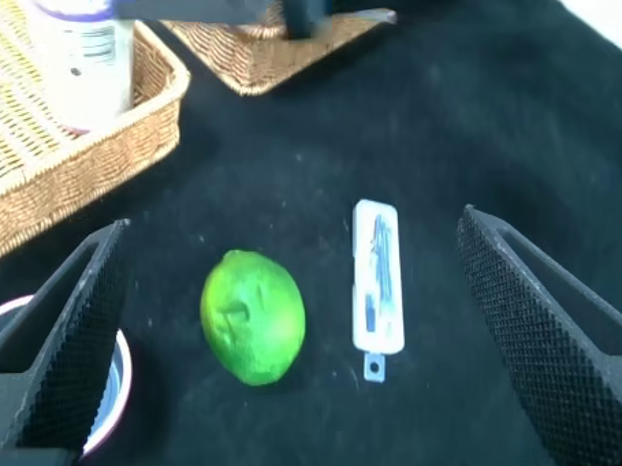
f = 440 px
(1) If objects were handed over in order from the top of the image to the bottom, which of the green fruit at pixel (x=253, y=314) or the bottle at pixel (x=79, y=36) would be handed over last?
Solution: The green fruit
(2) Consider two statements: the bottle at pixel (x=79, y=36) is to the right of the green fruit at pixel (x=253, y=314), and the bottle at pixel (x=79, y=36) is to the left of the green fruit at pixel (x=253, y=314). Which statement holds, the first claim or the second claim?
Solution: The second claim
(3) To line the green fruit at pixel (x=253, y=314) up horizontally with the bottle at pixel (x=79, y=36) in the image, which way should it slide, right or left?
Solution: Left
